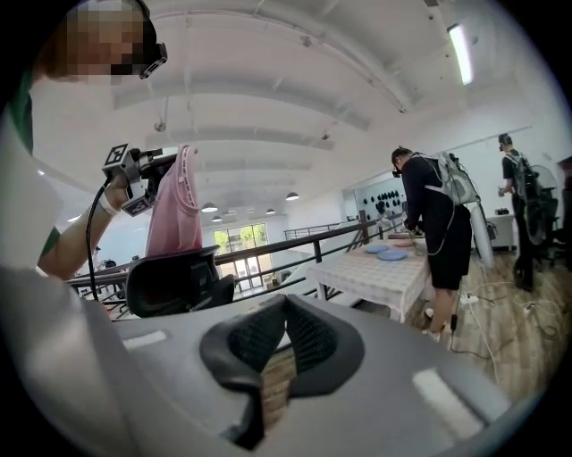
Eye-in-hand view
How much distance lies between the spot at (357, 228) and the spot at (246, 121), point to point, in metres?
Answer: 3.992 metres.
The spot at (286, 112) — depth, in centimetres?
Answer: 306.3 centimetres.
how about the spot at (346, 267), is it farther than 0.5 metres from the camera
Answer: Yes.
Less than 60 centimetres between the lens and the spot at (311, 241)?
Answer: No.
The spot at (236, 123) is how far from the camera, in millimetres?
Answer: 3175 millimetres.
